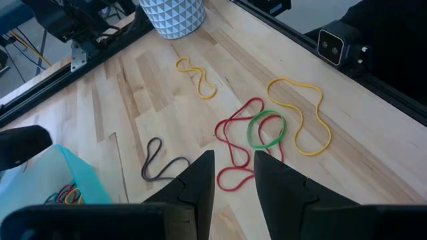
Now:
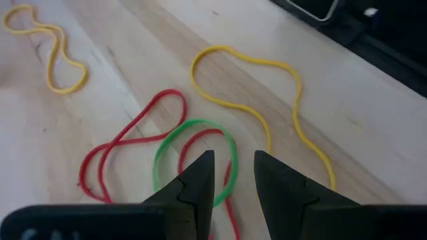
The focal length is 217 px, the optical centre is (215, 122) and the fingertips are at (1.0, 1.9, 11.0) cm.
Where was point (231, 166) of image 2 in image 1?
[282, 129]
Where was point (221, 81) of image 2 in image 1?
[281, 94]
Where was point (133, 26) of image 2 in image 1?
[238, 67]
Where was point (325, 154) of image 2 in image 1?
[328, 127]
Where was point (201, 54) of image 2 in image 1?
[272, 81]
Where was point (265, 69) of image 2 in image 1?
[304, 88]
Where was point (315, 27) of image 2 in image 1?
[335, 68]
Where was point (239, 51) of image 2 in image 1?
[292, 80]
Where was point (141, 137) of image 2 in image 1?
[241, 117]
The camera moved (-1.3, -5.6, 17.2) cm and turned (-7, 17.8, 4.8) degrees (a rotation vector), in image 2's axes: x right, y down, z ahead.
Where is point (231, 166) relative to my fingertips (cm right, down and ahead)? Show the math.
Same point in image 1: (282, 129)
Lens distortion: small
Corrected for the turn = (282, 129) rotated by (7, -17.8, -4.8) degrees = (212, 100)
Shift in y = 100 - 166 = -66 px
Pixels from centre = 100 - 122 = -22 px
Depth = (focal length * move down - pixels from centre * move ahead) / shift = (217 * (-5.6) - (-22) * 17.2) / (-66) = (-1215.2 - (-378.4)) / (-66) = -836.8 / (-66) = 12.7 cm
Right of the camera = (x - centre x) * depth / focal length = (231 - 215) * 12.7 / 217 = 0.9 cm
Down from the camera = (y - centre y) * depth / focal length = (166 - 122) * 12.7 / 217 = 2.6 cm
From the fingertips = (right, down, depth) - fingertips = (0.9, 2.6, 12.7) - (1.0, 1.9, 11.0) = (-0.1, 0.7, 1.7) cm
If I closed now, would that point be between the fingertips? maybe
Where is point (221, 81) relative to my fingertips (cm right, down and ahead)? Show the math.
Same point in image 1: (281, 94)
Lens distortion: small, but there's too little parallax to triangulate reliably
Depth by eye: about 15.8 cm
Right of the camera = (x - centre x) * depth / focal length = (221 - 215) * 15.8 / 217 = 0.4 cm
Down from the camera = (y - centre y) * depth / focal length = (81 - 122) * 15.8 / 217 = -3.0 cm
From the fingertips = (right, down, depth) - fingertips = (0.4, -3.0, 15.8) - (1.0, 1.9, 11.0) = (-0.6, -4.9, 4.8) cm
If I closed now, would that point be between the fingertips? no
